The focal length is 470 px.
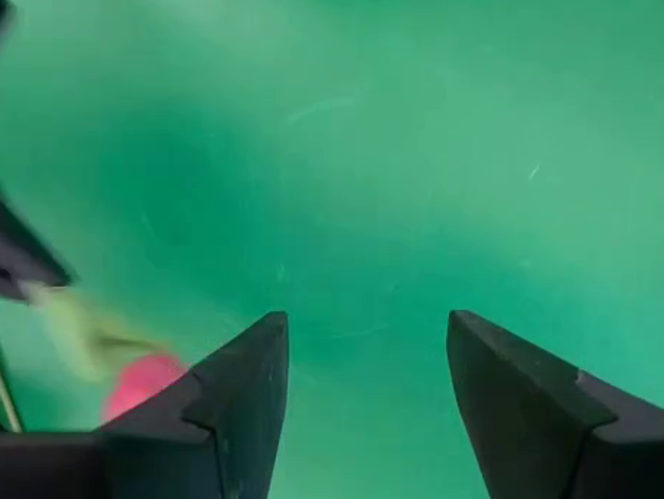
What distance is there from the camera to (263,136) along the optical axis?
0.247m

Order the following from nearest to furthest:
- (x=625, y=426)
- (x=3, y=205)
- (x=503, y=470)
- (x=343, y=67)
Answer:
(x=625, y=426) → (x=503, y=470) → (x=3, y=205) → (x=343, y=67)

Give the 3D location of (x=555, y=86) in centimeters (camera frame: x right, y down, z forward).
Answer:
(9.8, -7.1, 20.7)

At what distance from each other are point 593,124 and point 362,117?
102 mm

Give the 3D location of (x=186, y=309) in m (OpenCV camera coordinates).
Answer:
(-0.080, 0.033, 0.260)

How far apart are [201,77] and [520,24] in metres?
0.163

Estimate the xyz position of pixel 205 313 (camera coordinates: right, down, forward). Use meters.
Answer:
(-0.069, 0.035, 0.257)

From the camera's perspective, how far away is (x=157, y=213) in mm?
265

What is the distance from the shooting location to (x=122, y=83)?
0.894ft

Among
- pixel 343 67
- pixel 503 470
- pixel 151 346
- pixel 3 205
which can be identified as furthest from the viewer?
pixel 151 346

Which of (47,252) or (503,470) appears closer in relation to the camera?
(503,470)

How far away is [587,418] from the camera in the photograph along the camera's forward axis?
6.2 cm

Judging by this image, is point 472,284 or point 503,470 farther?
point 472,284

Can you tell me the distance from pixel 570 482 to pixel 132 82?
0.930ft

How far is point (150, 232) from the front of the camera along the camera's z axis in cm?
26.7

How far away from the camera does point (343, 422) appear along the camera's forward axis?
23.5 centimetres

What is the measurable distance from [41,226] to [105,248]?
0.051 meters

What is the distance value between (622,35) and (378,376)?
185mm

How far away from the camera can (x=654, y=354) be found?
0.643ft

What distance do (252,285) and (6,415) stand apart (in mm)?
192

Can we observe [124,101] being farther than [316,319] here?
Yes

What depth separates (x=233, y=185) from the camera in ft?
0.827

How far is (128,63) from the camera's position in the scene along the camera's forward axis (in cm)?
27.1
